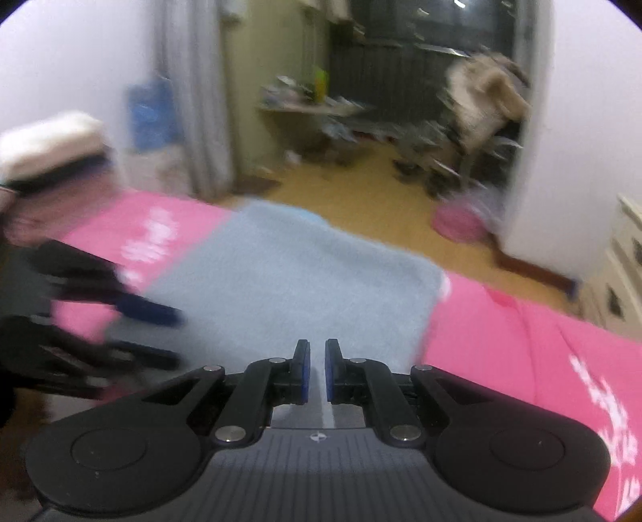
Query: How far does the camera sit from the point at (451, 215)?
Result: 128.7 centimetres
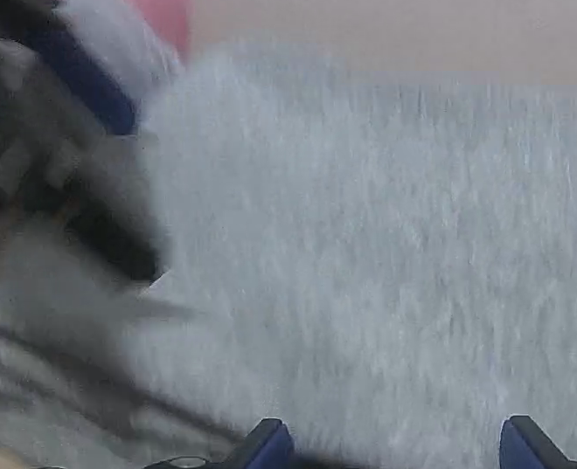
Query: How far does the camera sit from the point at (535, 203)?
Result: 25.1 centimetres
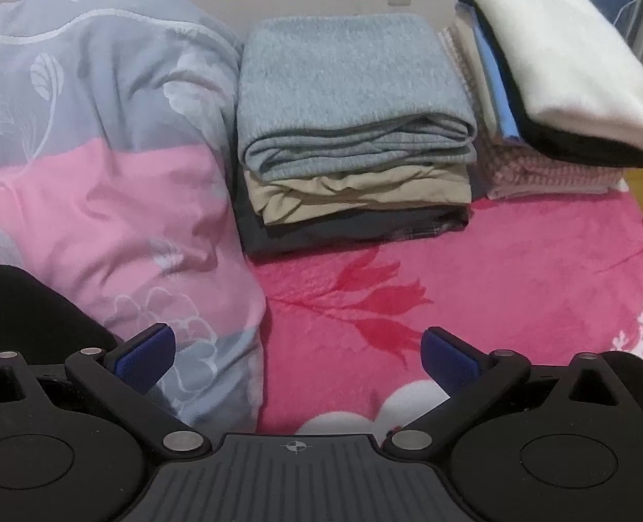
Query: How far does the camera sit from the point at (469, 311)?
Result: 44.2 centimetres
